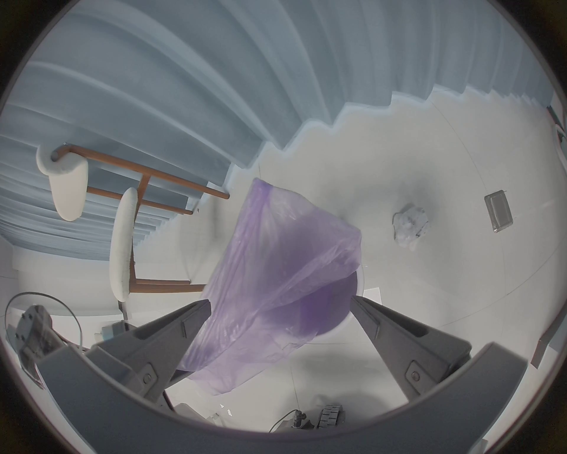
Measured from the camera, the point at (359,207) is 44.7 centimetres away.
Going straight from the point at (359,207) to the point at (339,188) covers 9.4 centimetres.
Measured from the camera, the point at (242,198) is 69.5 centimetres away.
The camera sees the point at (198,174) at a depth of 60.5 centimetres.
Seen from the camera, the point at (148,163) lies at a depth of 49.9 centimetres.
